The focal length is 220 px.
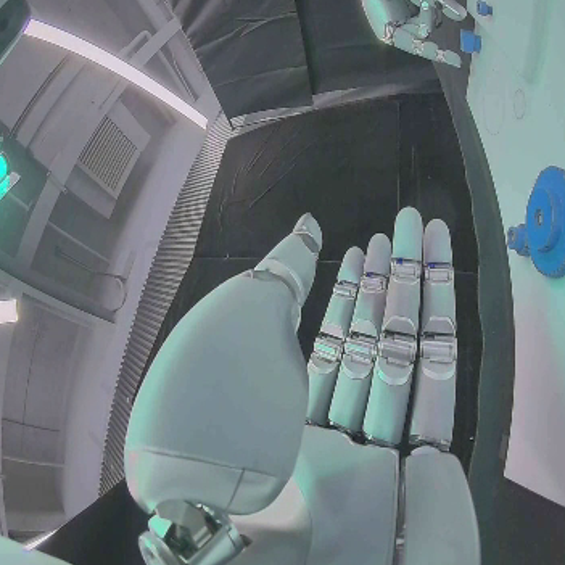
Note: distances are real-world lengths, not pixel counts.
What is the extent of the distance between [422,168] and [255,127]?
1093 mm

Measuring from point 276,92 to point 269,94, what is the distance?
43 mm

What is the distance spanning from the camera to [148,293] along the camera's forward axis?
1365 mm

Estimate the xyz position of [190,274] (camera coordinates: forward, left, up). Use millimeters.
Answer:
(1134, 499, 39)

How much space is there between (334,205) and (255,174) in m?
0.53

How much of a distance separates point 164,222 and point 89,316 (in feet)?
2.87

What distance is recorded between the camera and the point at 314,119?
1043 mm

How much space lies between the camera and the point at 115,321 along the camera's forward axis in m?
1.38

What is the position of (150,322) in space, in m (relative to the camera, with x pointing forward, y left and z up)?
(1.229, 0.835, -0.195)

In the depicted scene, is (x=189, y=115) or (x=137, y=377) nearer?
(x=137, y=377)

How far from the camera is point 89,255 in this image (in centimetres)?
137.3

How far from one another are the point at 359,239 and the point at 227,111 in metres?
1.19

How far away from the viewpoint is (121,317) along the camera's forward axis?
4.472 ft

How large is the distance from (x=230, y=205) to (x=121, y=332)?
110.3 centimetres

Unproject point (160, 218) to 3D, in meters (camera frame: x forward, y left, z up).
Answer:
(1.631, 1.011, 0.437)

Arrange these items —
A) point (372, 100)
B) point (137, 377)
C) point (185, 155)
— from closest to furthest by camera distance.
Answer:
point (372, 100) → point (137, 377) → point (185, 155)

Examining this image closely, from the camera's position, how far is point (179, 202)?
62.35 inches

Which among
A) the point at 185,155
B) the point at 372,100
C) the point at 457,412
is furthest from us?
the point at 185,155

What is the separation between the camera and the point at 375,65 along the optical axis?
77.2 centimetres

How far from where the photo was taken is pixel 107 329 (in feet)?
4.52

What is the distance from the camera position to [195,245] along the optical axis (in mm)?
1215

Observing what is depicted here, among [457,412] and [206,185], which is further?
[206,185]

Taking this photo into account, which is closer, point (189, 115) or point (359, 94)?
point (359, 94)
